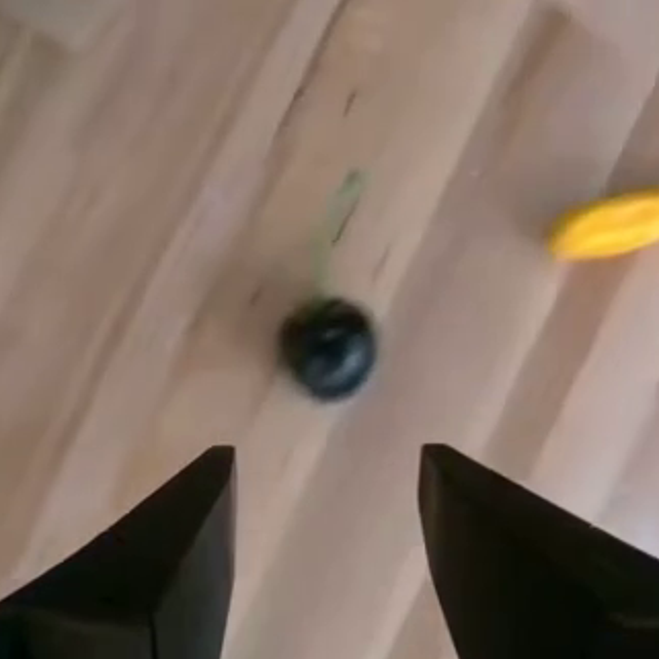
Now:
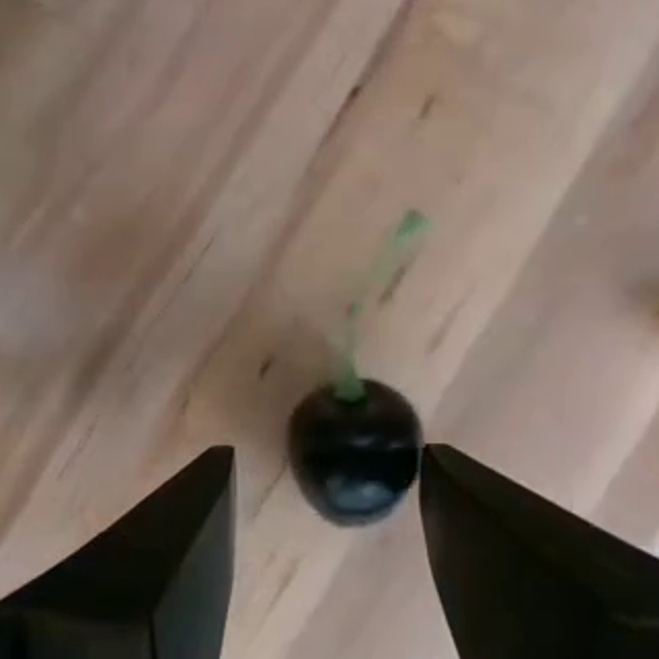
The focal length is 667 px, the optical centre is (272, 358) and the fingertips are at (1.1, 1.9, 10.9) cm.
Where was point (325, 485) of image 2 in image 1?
[306, 373]
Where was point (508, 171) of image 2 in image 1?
[417, 141]
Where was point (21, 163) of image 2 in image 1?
[63, 168]
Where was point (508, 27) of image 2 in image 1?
[403, 37]
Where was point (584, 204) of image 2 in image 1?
[475, 161]
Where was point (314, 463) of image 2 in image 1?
[296, 361]
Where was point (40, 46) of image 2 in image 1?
[70, 81]
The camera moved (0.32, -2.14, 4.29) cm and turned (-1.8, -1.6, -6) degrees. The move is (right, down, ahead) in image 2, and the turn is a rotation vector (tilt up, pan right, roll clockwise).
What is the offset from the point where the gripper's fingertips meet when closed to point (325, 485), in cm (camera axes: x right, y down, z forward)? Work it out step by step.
Match in image 1: (306, 373)
Lens distortion: small
Corrected for the turn = (306, 373) rotated by (1.8, 1.6, 6) degrees = (324, 357)
Disparity in y = 357 - 485 = -128 px
Pixels from centre = 357 - 358 = -1 px
Depth = (focal length · move down - pixels from centre · move ahead) / disparity = (667 · (-2.14) - (-1) · 4.29) / (-128) = (-1427.38 - (-4.29)) / (-128) = -1423.09 / (-128) = 11.1 cm
Right of the camera = (x - centre x) · depth / focal length = (325 - 272) · 11.1 / 667 = 0.9 cm
Down from the camera = (y - centre y) · depth / focal length = (485 - 358) · 11.1 / 667 = 2.1 cm
Offset = (right, down, depth) - fingertips = (0.9, 2.1, 11.1) - (1.1, 1.9, 10.9) = (-0.2, 0.2, 0.2) cm
Between the fingers? yes
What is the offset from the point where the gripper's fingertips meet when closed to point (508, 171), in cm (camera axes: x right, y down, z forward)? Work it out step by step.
Match in image 1: (417, 141)
Lens distortion: small
Corrected for the turn = (417, 141) rotated by (1.8, 1.6, 6) degrees = (462, 134)
Disparity in x = 462 - 508 = -46 px
Pixels from centre = 462 - 272 = 190 px
Depth = (focal length · move right - pixels from centre · move ahead) / disparity = (667 · 0.32 - 190 · 4.29) / (-46) = (213.44 - 815.1) / (-46) = -601.66 / (-46) = 13.1 cm
Right of the camera = (x - centre x) · depth / focal length = (508 - 272) · 13.1 / 667 = 4.6 cm
Down from the camera = (y - centre y) · depth / focal length = (171 - 358) · 13.1 / 667 = -3.7 cm
Offset = (right, down, depth) - fingertips = (4.6, -3.7, 13.1) - (1.1, 1.9, 10.9) = (3.5, -5.6, 2.2) cm
Between the fingers? no
